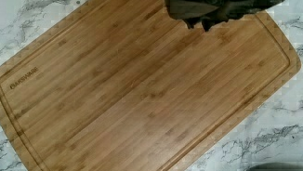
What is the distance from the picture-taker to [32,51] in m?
0.451

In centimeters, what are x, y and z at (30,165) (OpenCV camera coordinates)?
(-17.3, 11.5, 41.3)

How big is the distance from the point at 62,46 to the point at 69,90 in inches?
2.90

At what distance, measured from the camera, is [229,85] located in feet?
1.400

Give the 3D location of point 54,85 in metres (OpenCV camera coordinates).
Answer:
(-0.147, 0.001, 0.434)

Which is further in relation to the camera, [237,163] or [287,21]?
[287,21]

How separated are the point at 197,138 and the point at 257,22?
200 millimetres

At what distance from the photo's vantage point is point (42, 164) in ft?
1.353

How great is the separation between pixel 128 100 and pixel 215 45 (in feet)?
0.510

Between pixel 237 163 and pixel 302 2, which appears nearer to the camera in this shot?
pixel 237 163

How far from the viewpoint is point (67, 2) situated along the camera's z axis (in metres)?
0.476

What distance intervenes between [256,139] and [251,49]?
133mm

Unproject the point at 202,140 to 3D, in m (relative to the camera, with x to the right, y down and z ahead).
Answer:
(0.074, 0.079, 0.415)

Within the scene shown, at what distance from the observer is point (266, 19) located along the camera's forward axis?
1.445 ft

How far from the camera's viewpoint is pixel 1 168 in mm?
416

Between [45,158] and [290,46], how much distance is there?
0.398m

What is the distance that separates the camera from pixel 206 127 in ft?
1.369

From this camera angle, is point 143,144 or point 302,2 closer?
point 143,144

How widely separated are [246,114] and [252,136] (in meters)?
0.033

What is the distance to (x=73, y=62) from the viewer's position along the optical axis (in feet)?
1.444

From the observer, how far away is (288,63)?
1.424 ft
